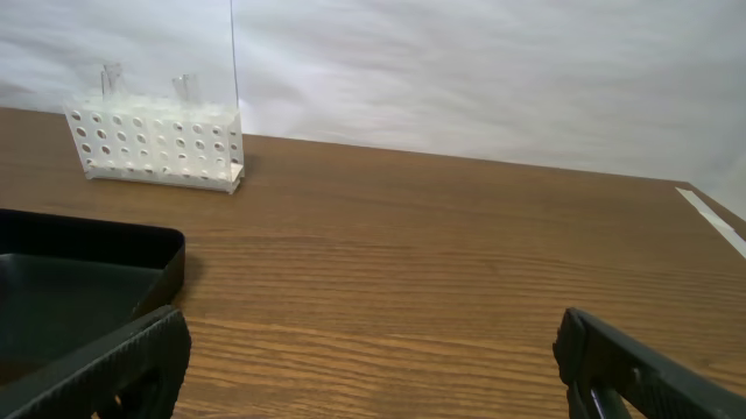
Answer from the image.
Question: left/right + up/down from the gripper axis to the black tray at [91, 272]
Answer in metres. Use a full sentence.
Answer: The alignment correction needed for the black tray at [91, 272] in the tool frame is 0.248 m left and 0.129 m down.

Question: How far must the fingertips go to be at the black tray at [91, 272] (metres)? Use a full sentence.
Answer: The gap between the jaw tips and the black tray at [91, 272] is about 0.338 m.

